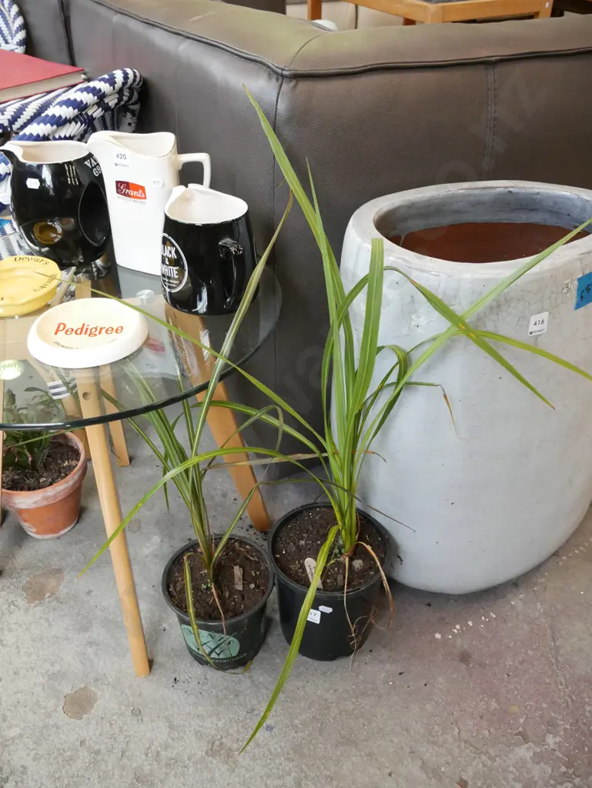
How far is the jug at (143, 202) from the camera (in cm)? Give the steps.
Endpoints: (157, 132), (157, 276)
True size ≈ 20.7 cm
Size in the image = 276 − 132 = 144 px
Focal length ≈ 780 px
Distance = focal length × true size / size in the image = 780 × 20.7 / 144 = 112.1 cm
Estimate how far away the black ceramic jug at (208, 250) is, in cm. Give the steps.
Endpoints: (200, 185), (200, 316)
True size ≈ 17.6 cm
Size in the image = 316 − 185 = 131 px
Distance = focal length × true size / size in the image = 780 × 17.6 / 131 = 104.8 cm
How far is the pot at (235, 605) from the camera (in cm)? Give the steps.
Endpoints: (231, 535), (231, 670)
True size ≈ 20.9 cm
Size in the image = 670 − 535 = 135 px
Distance = focal length × true size / size in the image = 780 × 20.9 / 135 = 120.8 cm
